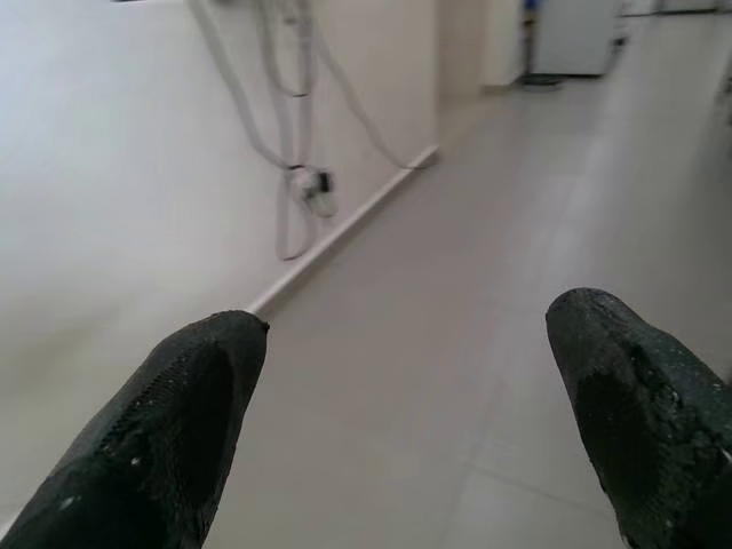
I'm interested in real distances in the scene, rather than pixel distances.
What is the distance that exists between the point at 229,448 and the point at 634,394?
66mm

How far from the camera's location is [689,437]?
0.06 m

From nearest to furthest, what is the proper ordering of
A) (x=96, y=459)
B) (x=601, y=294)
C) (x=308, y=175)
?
(x=96, y=459)
(x=601, y=294)
(x=308, y=175)

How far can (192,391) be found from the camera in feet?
0.23

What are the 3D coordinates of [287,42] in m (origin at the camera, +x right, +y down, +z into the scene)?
(-0.182, -0.523, 1.048)

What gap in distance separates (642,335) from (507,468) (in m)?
0.93

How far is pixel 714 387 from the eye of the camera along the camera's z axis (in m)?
0.06

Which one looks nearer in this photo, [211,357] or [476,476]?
[211,357]

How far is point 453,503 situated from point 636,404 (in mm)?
897

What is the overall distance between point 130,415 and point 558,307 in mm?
81

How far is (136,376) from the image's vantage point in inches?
2.80

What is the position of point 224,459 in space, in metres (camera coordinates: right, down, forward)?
(-0.024, 0.031, 0.079)

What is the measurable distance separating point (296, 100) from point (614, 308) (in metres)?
1.15

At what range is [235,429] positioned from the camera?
0.274 ft

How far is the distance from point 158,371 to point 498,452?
0.96 meters

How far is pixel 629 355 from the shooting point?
0.07m

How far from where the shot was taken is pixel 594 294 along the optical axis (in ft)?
0.30

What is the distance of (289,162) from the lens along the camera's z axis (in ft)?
3.83

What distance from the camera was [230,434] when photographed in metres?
0.08

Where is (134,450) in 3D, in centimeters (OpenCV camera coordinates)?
(-3.0, 2.3, 6.0)

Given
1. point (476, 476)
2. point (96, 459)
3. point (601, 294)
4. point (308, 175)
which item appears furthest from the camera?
point (308, 175)

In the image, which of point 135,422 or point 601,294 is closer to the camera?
point 135,422

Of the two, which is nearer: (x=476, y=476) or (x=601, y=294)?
(x=601, y=294)
